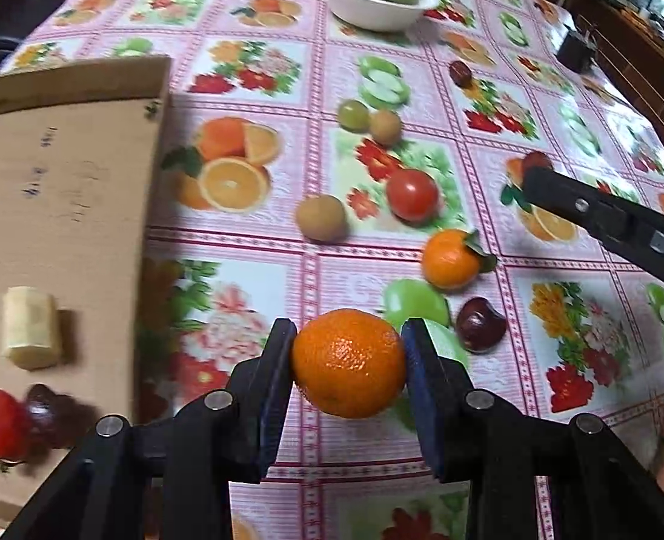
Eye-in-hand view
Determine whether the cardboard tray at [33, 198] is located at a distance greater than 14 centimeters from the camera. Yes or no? yes
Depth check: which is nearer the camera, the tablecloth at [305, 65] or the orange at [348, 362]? the orange
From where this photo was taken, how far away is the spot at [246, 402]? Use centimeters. approx. 8.4 centimeters
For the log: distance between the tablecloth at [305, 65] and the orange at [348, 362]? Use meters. approx. 0.291 meters
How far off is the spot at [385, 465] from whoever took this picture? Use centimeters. approx. 15.9 centimeters
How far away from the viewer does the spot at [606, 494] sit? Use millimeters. approx. 46 millimeters
